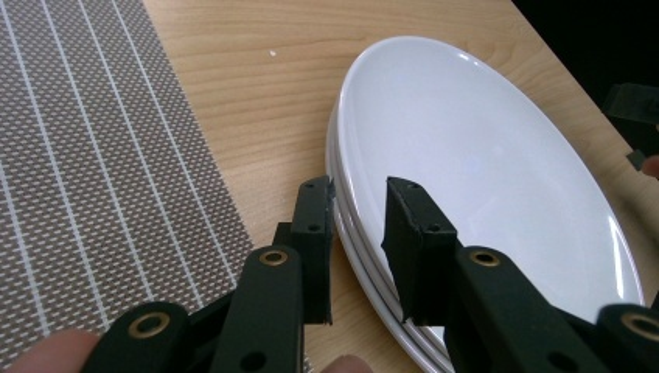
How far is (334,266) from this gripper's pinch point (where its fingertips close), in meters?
0.040

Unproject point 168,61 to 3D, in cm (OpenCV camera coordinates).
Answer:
(-7.2, -5.6, 15.0)

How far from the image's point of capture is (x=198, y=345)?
0.063m

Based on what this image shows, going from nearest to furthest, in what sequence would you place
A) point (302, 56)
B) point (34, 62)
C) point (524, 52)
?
point (34, 62)
point (302, 56)
point (524, 52)

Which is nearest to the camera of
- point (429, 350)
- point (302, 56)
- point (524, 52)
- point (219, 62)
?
point (429, 350)

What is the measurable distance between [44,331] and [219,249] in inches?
2.04

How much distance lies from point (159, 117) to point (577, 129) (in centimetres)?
39.0

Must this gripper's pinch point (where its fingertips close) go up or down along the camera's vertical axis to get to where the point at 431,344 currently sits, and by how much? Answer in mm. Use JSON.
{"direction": "down", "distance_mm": 39}

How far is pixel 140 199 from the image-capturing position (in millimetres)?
118

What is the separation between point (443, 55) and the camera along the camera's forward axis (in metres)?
0.214

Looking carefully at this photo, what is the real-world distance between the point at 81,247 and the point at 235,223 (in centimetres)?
4.9

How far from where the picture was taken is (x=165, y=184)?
0.124 meters

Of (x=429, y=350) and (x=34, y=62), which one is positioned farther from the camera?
(x=34, y=62)

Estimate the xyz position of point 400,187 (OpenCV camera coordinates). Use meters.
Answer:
(0.019, 0.000, 0.092)

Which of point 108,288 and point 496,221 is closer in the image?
point 108,288

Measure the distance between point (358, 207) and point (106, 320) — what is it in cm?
8.3

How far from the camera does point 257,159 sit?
0.148 meters

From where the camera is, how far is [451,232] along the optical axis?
7.1 cm

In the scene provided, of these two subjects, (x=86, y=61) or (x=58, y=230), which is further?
(x=86, y=61)

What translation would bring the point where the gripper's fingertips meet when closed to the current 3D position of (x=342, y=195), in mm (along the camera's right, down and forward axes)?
(-5, -5, 4)

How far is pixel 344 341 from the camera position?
0.130 m

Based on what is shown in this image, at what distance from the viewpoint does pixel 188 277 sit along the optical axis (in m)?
0.113

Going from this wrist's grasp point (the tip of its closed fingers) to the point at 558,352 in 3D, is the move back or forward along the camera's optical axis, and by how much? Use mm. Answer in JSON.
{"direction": "back", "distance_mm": 66}

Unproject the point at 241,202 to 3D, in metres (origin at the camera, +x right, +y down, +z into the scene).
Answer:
(-0.035, 0.006, 0.135)

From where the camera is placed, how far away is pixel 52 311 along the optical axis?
0.093 meters

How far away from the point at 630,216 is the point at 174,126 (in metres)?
0.386

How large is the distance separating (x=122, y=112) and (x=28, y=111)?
27 millimetres
